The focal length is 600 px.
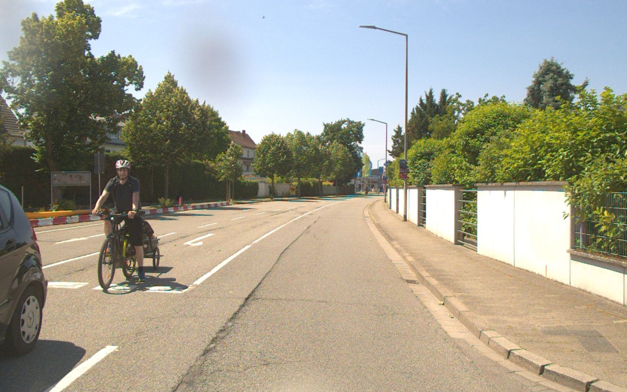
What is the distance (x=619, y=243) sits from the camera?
819cm

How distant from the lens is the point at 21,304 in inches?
206

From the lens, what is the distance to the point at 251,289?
9.21 m

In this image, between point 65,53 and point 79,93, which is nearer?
point 65,53

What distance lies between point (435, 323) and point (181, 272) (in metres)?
5.17

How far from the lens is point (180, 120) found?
4621 cm

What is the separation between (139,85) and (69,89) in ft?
13.6

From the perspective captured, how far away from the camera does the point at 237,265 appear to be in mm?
11915

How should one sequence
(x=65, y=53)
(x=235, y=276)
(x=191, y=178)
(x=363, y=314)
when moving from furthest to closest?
(x=191, y=178)
(x=65, y=53)
(x=235, y=276)
(x=363, y=314)

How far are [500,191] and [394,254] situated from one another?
131 inches

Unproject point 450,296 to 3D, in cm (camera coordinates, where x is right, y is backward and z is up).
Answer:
(198, -865, -138)

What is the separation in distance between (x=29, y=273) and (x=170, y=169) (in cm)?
4772

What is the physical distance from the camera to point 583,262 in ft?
29.2

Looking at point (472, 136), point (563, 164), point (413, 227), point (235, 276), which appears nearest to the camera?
point (563, 164)

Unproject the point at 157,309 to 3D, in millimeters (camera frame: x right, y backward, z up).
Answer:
(-1981, -7671, -1370)

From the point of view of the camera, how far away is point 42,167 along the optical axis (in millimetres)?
36004

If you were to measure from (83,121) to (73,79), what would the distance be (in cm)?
254

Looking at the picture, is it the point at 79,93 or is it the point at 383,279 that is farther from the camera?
the point at 79,93

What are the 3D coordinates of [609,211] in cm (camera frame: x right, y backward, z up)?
(405, -815, -21)

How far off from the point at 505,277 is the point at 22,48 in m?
27.0

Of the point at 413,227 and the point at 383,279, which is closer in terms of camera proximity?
the point at 383,279

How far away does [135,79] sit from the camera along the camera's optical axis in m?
33.8

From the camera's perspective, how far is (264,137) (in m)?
68.1
